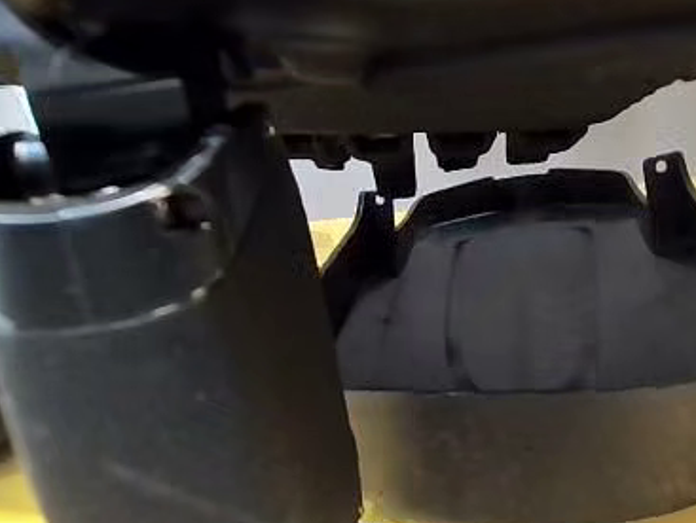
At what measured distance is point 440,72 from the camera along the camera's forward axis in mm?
61

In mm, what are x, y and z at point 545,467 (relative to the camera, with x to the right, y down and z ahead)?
(45, 47, 126)

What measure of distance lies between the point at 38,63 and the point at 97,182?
12 millimetres

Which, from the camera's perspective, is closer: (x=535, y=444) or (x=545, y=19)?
(x=545, y=19)

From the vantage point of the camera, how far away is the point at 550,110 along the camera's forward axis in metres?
0.071

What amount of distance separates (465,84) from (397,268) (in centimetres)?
22.8

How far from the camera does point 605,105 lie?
0.069 metres

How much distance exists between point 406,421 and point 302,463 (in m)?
0.076

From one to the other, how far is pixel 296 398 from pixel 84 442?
0.78 inches

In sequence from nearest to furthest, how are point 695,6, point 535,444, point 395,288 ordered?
point 695,6 → point 535,444 → point 395,288

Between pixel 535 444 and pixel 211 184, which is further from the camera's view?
pixel 535 444

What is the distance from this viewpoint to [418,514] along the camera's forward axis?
142 millimetres

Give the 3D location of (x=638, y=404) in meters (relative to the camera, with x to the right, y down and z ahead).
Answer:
(0.063, 0.031, 0.117)

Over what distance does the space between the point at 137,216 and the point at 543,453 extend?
4.21 inches

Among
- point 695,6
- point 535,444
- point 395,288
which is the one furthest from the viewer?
point 395,288

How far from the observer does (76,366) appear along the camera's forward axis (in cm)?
5.3

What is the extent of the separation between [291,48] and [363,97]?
0.012 metres

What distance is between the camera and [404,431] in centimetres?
13.6

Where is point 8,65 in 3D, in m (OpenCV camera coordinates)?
(-0.032, -0.019, 0.060)

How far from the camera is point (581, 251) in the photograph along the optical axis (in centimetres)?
27.5

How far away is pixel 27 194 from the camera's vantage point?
0.059 m

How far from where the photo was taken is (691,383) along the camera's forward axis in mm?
117

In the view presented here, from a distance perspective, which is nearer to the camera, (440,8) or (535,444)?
(440,8)
